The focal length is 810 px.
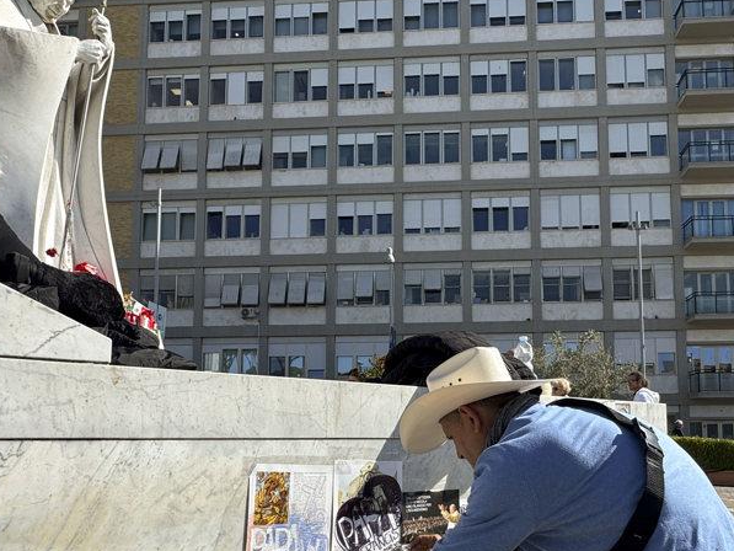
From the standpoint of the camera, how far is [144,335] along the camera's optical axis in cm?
392

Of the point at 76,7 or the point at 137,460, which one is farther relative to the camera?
the point at 76,7

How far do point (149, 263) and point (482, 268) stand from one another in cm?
1554

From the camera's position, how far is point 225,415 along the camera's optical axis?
11.4 feet

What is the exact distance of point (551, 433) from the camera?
91.0 inches

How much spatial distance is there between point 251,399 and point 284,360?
3407cm

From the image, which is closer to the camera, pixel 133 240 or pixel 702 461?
pixel 702 461

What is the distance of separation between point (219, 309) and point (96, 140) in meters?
32.3

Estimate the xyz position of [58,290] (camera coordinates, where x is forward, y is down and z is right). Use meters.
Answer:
(3.56, 0.07, -1.30)

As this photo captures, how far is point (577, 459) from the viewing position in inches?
89.6

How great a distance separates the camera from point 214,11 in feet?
131

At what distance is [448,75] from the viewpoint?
37.9 metres

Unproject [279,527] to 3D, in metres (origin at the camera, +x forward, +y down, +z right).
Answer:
(3.60, 1.12, -0.38)

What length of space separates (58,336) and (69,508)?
2.05 feet

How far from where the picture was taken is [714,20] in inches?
1387

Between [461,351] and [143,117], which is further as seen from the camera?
[143,117]

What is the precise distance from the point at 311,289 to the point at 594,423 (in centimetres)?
3522

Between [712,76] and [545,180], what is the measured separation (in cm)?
867

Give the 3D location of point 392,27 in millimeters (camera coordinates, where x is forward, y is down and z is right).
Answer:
(38612, -11591, 1273)

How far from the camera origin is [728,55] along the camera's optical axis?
35.8 m

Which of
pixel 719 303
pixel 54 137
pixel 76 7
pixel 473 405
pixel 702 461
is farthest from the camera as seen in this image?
pixel 76 7

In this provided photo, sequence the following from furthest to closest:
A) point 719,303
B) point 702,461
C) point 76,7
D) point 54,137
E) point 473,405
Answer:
1. point 76,7
2. point 719,303
3. point 702,461
4. point 54,137
5. point 473,405

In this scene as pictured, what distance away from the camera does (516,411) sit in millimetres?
2628
